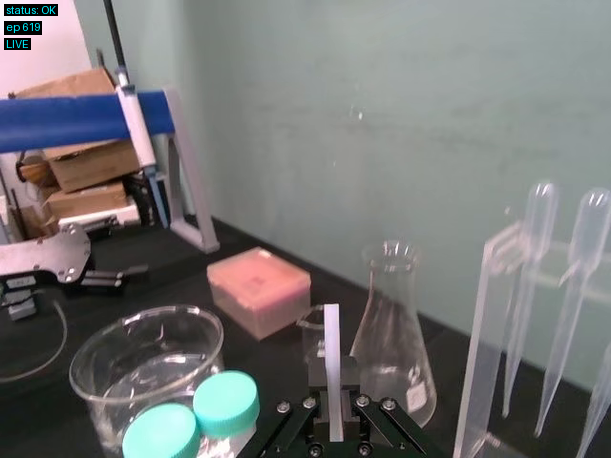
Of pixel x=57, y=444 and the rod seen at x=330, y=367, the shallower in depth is the rod seen at x=330, y=367.
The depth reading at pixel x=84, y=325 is 48 centimeters.
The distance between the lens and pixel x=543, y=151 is 55 centimeters.
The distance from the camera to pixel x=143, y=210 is 176 centimeters.
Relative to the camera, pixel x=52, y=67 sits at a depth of 210 centimeters.
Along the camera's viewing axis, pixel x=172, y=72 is 141 centimeters out.
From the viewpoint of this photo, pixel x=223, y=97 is 119 centimeters away.
